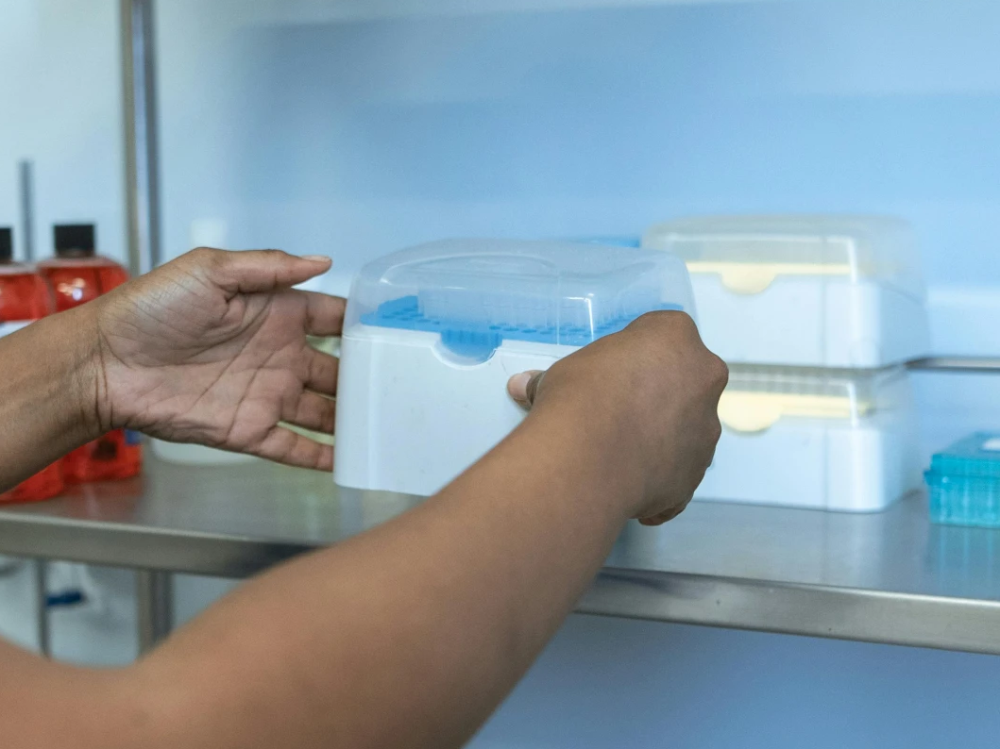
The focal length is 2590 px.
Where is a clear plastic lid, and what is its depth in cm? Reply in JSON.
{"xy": [516, 293], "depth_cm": 96.7}
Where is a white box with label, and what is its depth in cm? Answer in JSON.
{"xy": [805, 289], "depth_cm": 102.7}
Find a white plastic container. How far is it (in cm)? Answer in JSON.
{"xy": [469, 346], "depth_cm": 96.3}
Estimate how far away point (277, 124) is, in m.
1.30
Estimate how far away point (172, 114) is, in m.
1.34
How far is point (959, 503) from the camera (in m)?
1.01
